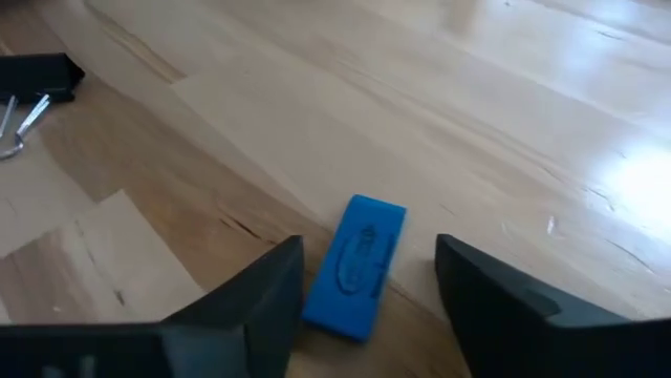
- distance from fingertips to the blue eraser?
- 2.2 centimetres
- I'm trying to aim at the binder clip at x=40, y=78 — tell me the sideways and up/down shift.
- 13.6 centimetres to the left, then 4.9 centimetres up
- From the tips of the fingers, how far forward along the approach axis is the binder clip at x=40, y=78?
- 5.0 centimetres
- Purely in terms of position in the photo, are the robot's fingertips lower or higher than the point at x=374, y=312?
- higher
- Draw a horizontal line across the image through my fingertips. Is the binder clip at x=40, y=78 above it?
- yes
